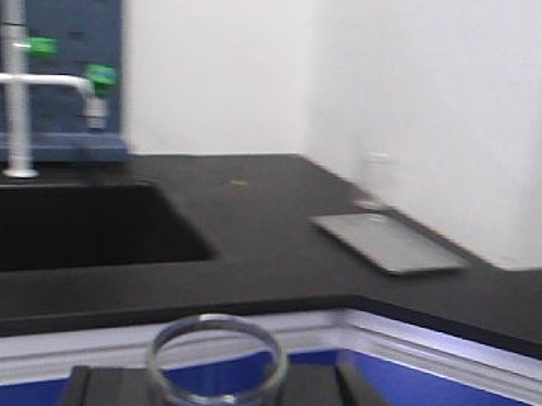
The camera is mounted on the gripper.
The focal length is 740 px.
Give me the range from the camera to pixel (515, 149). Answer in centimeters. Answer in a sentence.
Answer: The z-distance from the camera to pixel (515, 149) is 115.9cm.
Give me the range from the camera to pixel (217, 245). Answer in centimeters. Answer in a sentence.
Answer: The z-distance from the camera to pixel (217, 245) is 117.1cm.
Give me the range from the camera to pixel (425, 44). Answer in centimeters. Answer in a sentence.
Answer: The z-distance from the camera to pixel (425, 44) is 133.6cm.
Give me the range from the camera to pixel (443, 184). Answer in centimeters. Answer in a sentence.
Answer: The z-distance from the camera to pixel (443, 184) is 131.2cm.
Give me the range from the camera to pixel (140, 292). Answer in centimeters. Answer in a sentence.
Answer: The z-distance from the camera to pixel (140, 292) is 97.4cm.
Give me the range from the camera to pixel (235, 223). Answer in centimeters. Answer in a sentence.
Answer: The z-distance from the camera to pixel (235, 223) is 127.8cm.
